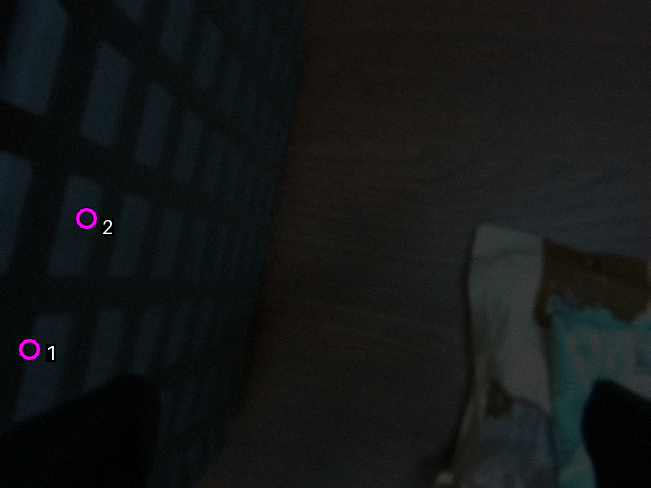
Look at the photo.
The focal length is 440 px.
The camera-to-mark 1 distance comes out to one hundred nine millimetres.
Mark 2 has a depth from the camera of one hundred twenty-one millimetres.
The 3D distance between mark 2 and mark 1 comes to thirty-four millimetres.
